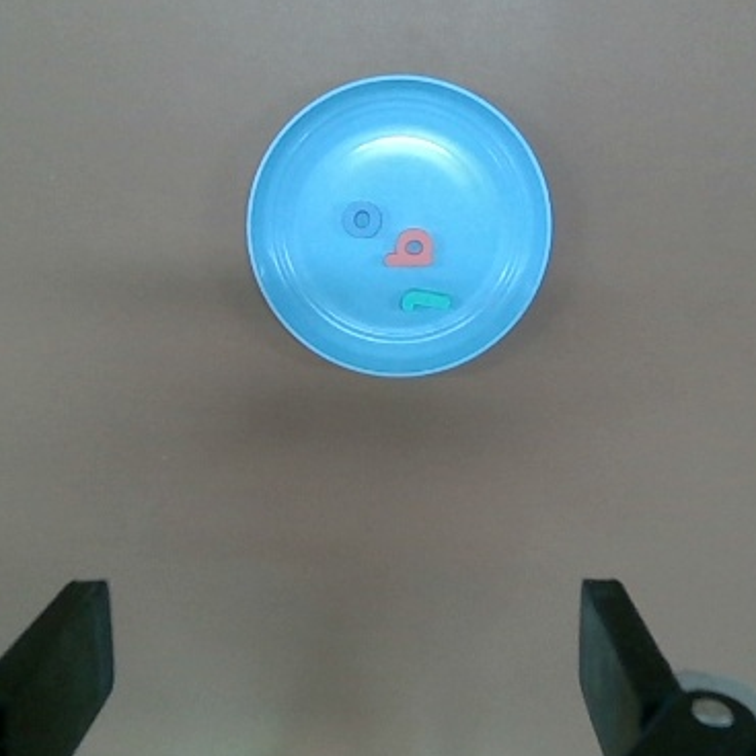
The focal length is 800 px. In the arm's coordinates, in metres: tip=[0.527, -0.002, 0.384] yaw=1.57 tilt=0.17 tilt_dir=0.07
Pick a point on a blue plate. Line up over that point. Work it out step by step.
Blue plate: pixel (399, 216)
Going straight down, the gripper lands at: (375, 243)
Gap right in the image ≈ 0.016 m
Gap up in the image ≈ 0.018 m
Image right, in the arm's axes = (cos(yaw), sin(yaw)) = (cos(1.57), sin(1.57)) = (0.001, 1.000)
Image up, in the arm's axes = (-sin(yaw), cos(yaw)) = (-1.000, 0.001)
Move = gap right × image right + gap up × image up = 0.016 × (0.001, 1.000) + 0.018 × (-1.000, 0.001) = (-0.018, 0.016) m
Goal = tip + move = (0.527, -0.002) + (-0.018, 0.016) = (0.509, 0.014) m
Length of the move = √((-0.018)² + 0.016²) = 0.024 m
Lined up before the move (within 0.02 m)? 0.024 ≥ 0.02, so no
